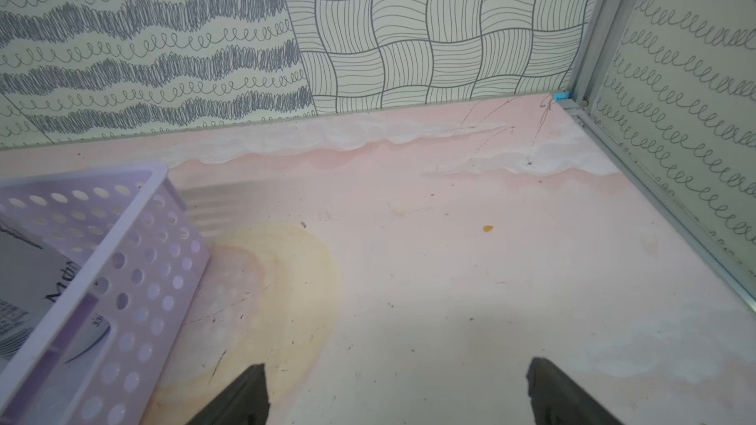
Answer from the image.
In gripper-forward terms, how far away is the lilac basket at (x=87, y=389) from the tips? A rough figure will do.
Approximately 2 cm.

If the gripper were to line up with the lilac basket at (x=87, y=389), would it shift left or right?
left

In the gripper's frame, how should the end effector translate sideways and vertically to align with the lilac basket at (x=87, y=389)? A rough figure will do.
Left 15 cm / down 4 cm.

